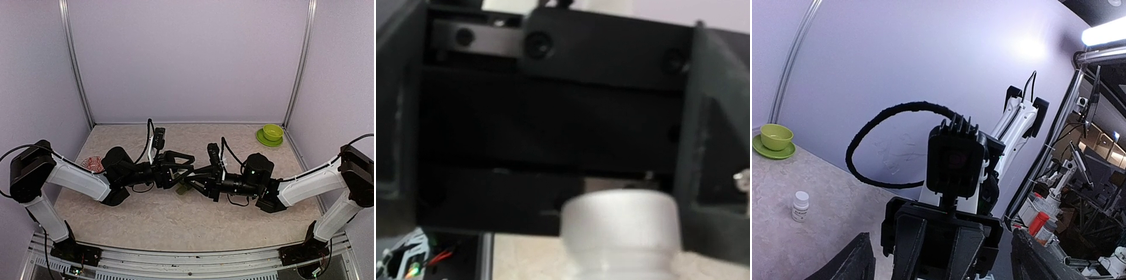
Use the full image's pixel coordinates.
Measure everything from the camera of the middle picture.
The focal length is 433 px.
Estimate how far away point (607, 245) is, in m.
0.078
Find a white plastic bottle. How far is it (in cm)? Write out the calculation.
Location: (618, 245)
Opposite edges: (567, 251), (679, 251)
Apparent size = 679 - 567 = 112 px
Actual size ≈ 2.2 cm
Distance = focal length * actual size / apparent size = 433 * 2.2 / 112 = 8.5 cm
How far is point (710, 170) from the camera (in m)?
0.114
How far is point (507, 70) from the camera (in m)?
0.122
